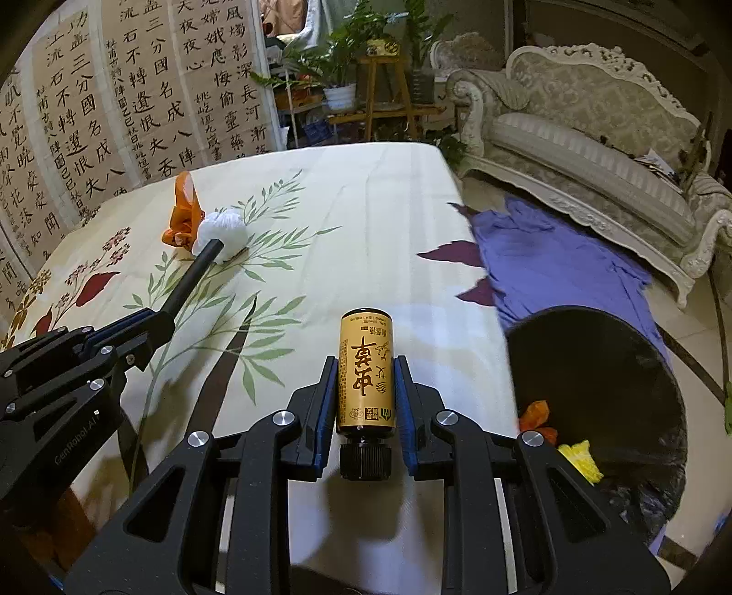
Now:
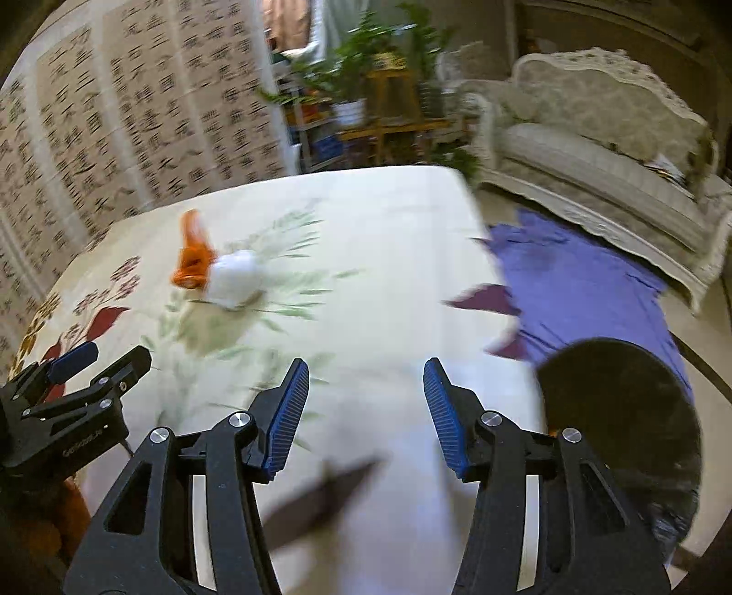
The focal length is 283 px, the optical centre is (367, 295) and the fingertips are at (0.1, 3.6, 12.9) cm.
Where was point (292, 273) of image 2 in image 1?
[275, 231]
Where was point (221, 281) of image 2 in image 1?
[208, 236]
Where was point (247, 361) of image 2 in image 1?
[228, 307]
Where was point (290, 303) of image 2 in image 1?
[271, 257]
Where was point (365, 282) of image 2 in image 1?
[343, 237]
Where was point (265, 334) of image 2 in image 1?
[245, 283]
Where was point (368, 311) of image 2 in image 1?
[344, 261]
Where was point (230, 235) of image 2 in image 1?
[218, 203]
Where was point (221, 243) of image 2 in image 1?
[209, 209]
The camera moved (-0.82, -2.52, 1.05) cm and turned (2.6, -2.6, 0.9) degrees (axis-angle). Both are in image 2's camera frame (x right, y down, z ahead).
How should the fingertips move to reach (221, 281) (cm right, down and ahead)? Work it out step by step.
Match in image 1: (208, 236)
Lens distortion: too large to triangulate
Depth by eye ≈ 18.7 cm
Right of the camera ≈ -10.6 cm
Down from the camera ≈ -1.0 cm
Offset = (right, down, depth) − fingertips = (-10.6, -1.0, 18.7) − (0.1, 3.6, 12.9) = (-10.7, -4.6, 5.8) cm
Between the fingers? no
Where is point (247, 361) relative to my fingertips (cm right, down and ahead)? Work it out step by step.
Match in image 1: (228, 307)
Lens distortion: too large to triangulate
Depth by eye ≈ 17.0 cm
Right of the camera ≈ -7.8 cm
Down from the camera ≈ 4.3 cm
Offset = (right, down, depth) − fingertips = (-7.8, 4.3, 17.0) − (0.1, 3.6, 12.9) = (-7.9, 0.7, 4.1) cm
Between the fingers? no
